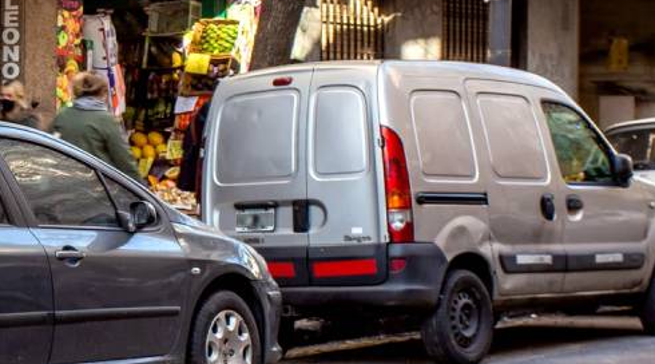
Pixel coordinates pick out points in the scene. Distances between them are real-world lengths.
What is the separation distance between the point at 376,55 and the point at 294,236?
408 inches

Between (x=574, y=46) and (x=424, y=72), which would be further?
(x=574, y=46)

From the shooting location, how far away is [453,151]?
11.1m

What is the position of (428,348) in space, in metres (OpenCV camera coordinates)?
(0.64, 1.05, 10.96)

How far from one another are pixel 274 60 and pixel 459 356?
153 inches

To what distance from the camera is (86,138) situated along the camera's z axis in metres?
12.0

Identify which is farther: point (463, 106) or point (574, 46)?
point (574, 46)

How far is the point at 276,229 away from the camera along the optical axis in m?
11.1

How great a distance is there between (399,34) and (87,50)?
18.1ft

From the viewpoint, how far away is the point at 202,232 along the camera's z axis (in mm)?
9127

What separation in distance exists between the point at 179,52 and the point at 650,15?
1090 cm

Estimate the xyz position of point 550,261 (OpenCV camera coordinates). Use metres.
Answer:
(1.51, 0.54, 11.84)

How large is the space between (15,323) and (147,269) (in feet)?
3.30

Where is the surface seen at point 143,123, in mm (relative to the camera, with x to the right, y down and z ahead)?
(-1900, -601, 18005)

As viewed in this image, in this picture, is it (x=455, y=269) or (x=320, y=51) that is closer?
(x=455, y=269)

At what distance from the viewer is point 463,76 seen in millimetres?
11393

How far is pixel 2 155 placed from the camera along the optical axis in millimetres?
8114

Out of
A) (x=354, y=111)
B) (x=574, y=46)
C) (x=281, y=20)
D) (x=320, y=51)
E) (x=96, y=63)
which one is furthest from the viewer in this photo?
(x=574, y=46)

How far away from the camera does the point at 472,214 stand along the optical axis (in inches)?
438

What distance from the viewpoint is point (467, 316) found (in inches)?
440

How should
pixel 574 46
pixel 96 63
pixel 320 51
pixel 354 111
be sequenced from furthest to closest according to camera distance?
pixel 574 46
pixel 320 51
pixel 96 63
pixel 354 111

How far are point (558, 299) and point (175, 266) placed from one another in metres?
4.03

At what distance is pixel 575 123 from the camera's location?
12502 mm
